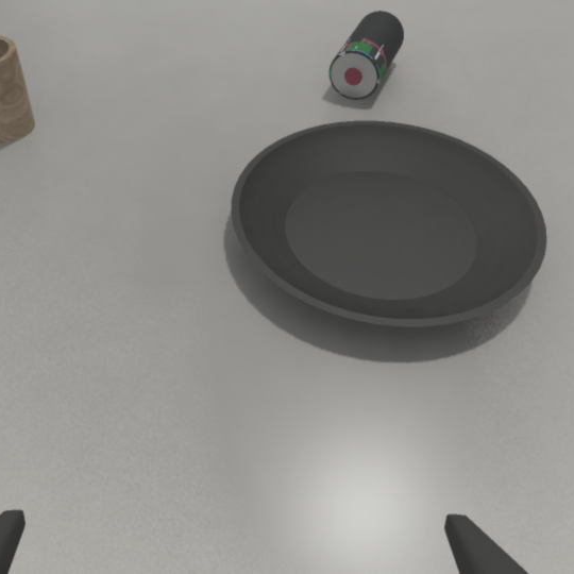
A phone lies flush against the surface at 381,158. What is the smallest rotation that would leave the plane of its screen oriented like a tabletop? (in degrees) Approx. 30 degrees
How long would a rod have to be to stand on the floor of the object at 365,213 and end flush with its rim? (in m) Approx. 0.015 m
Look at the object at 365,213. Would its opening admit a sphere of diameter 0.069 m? Yes
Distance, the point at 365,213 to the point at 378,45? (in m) Approx. 0.132 m
